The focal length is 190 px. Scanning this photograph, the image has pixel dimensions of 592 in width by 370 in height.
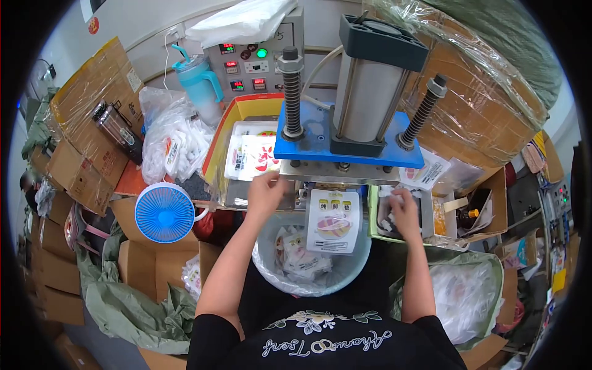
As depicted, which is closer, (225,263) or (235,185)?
(225,263)

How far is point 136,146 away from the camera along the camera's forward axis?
0.508 m

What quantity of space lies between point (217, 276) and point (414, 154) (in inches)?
14.85

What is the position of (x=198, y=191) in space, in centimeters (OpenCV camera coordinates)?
(-28.9, 1.2, 49.1)

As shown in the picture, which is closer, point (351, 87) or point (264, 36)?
point (351, 87)

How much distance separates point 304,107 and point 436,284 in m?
0.703

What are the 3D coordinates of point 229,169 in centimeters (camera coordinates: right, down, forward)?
(-17.8, -4.7, 46.2)

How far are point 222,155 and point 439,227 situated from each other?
2.141 ft

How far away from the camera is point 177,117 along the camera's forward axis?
50.3 centimetres

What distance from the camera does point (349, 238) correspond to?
1.350 feet

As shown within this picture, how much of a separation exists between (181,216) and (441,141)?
64.6 centimetres

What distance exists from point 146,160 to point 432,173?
84.6cm

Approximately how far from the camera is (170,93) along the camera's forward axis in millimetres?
571

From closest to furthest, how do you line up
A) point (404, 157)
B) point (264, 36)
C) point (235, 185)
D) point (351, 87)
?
point (351, 87), point (404, 157), point (264, 36), point (235, 185)

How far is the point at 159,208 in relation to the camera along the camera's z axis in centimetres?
36.5

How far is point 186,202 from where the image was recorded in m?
0.421

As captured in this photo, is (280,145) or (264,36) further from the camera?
(264,36)

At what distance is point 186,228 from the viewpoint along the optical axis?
1.440ft

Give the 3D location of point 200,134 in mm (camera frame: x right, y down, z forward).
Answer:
(-325, -177, 545)

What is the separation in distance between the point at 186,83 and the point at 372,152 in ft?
1.869

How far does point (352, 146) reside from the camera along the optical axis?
0.782 feet

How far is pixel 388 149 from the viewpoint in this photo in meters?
0.266

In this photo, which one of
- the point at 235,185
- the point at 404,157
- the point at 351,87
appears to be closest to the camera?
the point at 351,87
